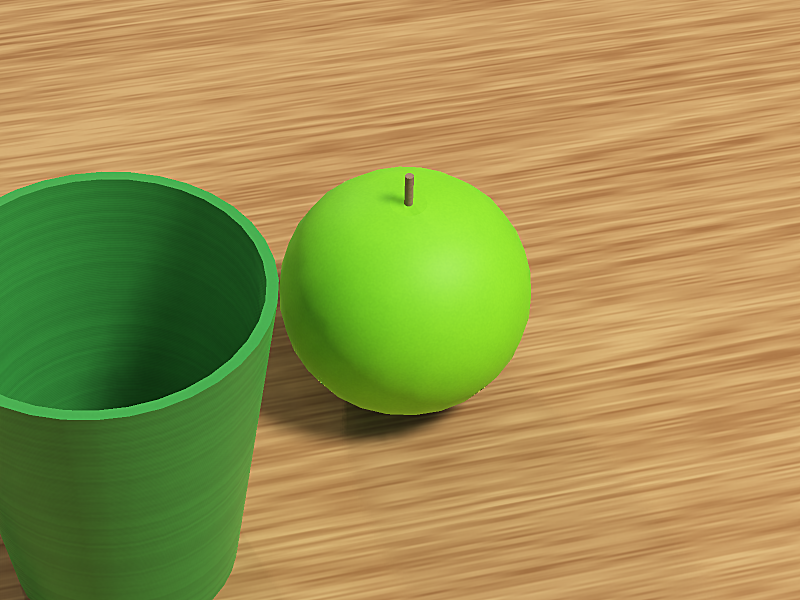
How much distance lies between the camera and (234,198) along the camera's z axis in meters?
0.674

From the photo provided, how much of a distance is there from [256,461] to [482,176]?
0.147 metres

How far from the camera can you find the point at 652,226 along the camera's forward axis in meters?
0.670

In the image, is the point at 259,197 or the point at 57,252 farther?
the point at 259,197

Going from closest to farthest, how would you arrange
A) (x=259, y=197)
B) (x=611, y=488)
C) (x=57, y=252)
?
(x=57, y=252) < (x=611, y=488) < (x=259, y=197)

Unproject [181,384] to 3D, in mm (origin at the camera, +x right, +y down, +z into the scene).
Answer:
(-60, 23, 563)

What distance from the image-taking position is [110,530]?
50.4 centimetres

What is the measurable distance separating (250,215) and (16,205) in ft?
0.506

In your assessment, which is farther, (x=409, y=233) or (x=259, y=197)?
(x=259, y=197)

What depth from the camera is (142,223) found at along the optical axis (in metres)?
0.535

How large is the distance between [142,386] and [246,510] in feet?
0.153

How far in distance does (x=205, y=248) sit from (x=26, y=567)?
0.314 feet

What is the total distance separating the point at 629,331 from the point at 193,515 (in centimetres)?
17.8

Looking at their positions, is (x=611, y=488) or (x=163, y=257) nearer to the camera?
(x=163, y=257)

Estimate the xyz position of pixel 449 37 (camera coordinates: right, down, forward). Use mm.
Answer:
(18, -95, 741)

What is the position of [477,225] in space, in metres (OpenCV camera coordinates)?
(0.022, -0.021, 0.573)

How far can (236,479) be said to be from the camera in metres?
0.522

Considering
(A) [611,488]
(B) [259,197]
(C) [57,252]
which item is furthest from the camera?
(B) [259,197]

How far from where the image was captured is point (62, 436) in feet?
1.549

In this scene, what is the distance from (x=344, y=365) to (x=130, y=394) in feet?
0.198

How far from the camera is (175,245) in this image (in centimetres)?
53.6

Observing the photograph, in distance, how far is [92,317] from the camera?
1.813 feet

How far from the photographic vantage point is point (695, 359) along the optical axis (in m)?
0.626
